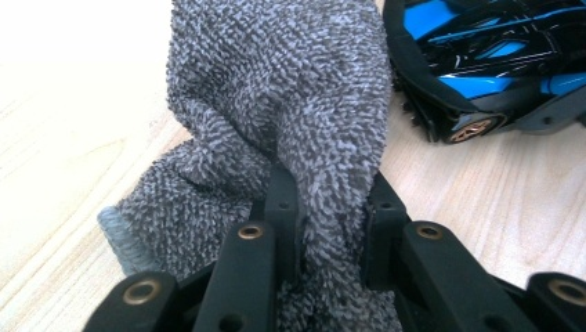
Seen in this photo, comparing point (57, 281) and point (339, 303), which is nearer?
point (339, 303)

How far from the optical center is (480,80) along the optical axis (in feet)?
0.39

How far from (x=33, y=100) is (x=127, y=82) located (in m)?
0.04

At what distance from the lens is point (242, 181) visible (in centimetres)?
9.7

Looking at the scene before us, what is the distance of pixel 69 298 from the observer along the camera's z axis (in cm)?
11.0

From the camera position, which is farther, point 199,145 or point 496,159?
point 496,159

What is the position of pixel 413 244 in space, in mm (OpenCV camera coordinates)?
(26, 17, 65)

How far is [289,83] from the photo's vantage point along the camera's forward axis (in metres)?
0.09

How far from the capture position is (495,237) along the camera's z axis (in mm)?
123

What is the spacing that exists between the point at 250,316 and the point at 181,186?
59 millimetres

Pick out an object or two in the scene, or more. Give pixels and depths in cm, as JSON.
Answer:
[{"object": "cloth", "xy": [277, 104], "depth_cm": 9.0}]

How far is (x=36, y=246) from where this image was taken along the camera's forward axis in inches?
4.58

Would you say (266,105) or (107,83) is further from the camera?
(107,83)

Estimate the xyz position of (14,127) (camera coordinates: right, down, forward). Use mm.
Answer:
(-127, -17, 136)

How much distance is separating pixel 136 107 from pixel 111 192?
1.68 inches

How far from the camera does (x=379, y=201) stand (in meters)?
0.08

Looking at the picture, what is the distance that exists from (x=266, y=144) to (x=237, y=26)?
3.7cm

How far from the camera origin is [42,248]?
116mm
